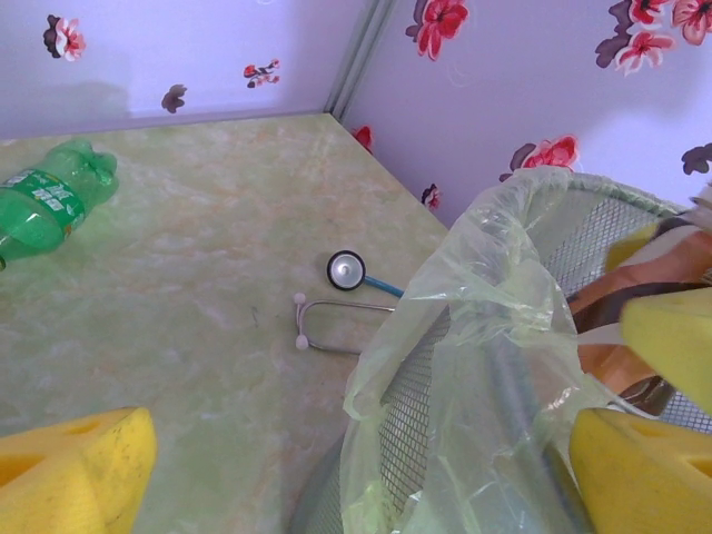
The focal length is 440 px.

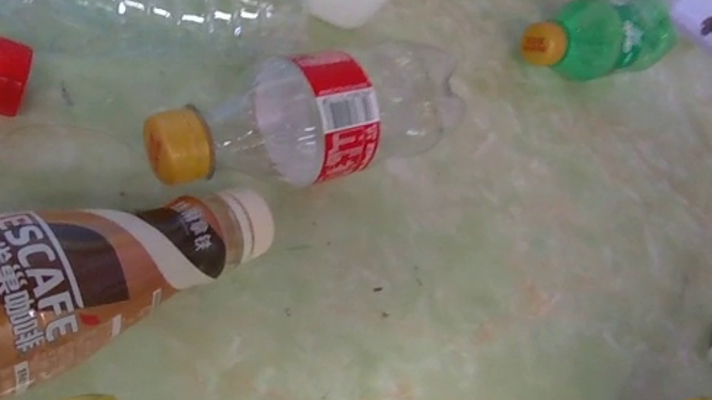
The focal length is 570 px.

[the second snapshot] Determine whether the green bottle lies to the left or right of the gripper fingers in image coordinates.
right

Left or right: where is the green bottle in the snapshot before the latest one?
left

